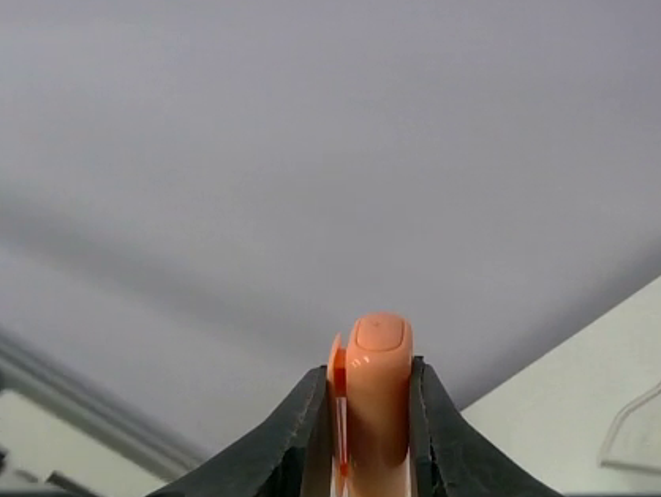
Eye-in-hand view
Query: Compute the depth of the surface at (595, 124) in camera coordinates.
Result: 0.480 metres
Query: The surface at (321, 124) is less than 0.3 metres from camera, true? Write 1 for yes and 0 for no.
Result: 0
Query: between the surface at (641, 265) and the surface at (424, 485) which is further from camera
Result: the surface at (641, 265)
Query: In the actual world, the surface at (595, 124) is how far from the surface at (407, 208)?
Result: 0.170 metres
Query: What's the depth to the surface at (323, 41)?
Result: 0.497 metres
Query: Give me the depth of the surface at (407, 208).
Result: 0.555 metres
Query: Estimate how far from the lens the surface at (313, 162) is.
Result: 0.552 metres
